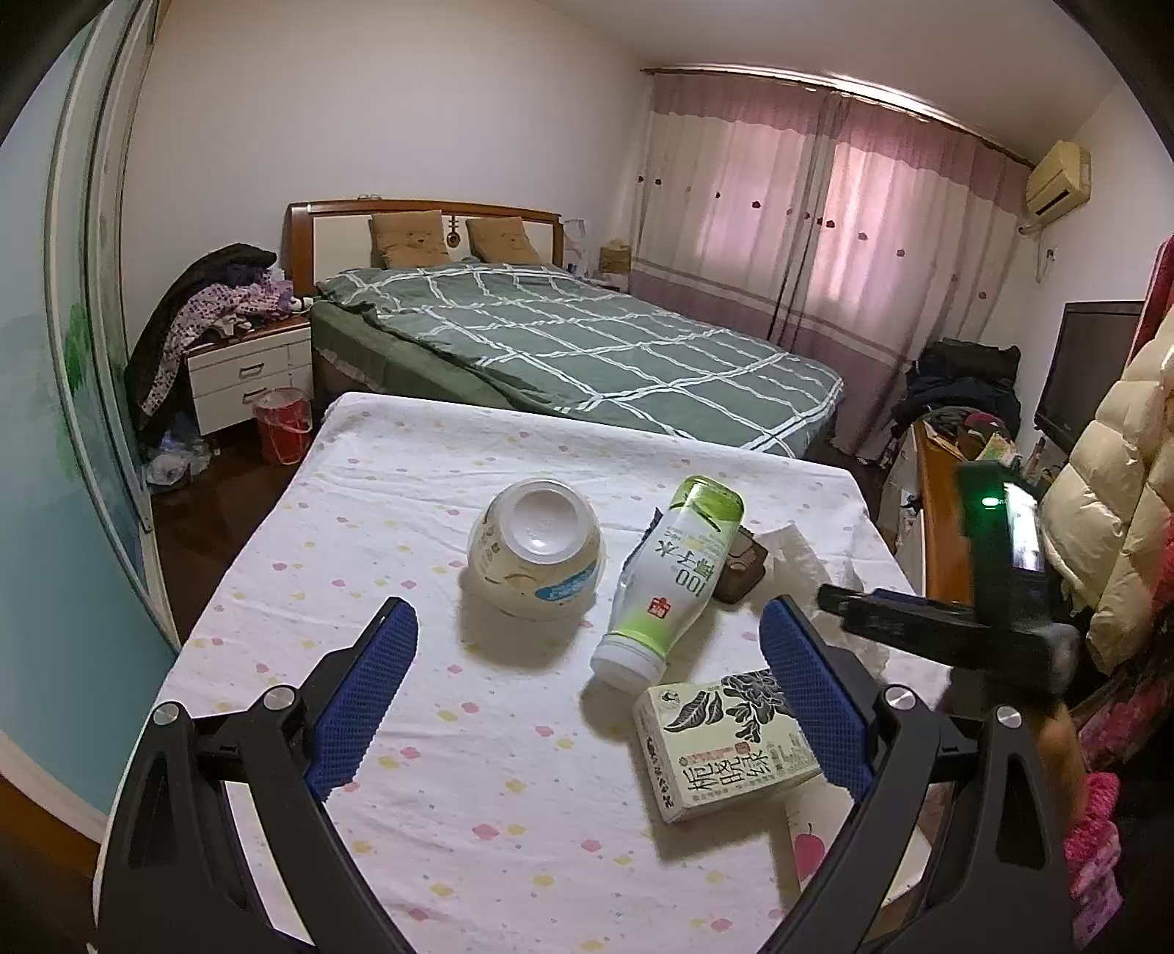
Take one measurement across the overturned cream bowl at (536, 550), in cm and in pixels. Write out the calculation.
Physical size ≈ 9.0 cm
Edges: (536, 478), (536, 621)
Size in pixels = 621 − 478 = 143 px
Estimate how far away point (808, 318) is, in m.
2.63
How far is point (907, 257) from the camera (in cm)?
206.3
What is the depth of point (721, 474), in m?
0.47
